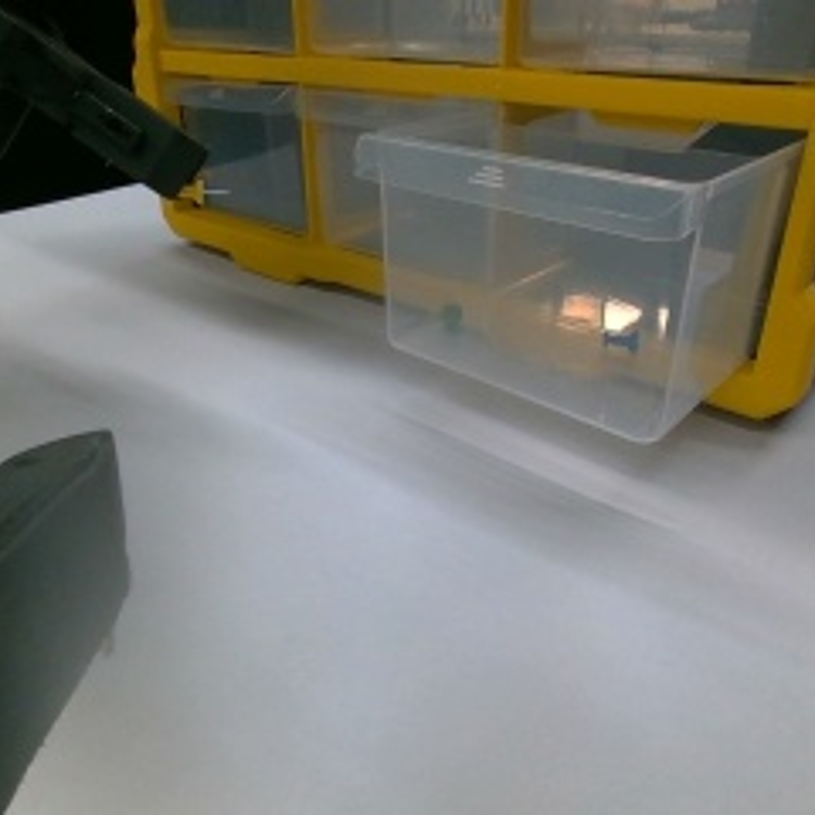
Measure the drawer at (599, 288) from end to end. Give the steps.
True span ≈ 12.7 cm
Endpoints: (388, 282), (758, 293)
Apparent span = √((758 − 388)² + (293 − 282)²) = 370 px
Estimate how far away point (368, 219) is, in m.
0.38
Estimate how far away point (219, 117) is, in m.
0.43
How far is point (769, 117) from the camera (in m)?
0.23
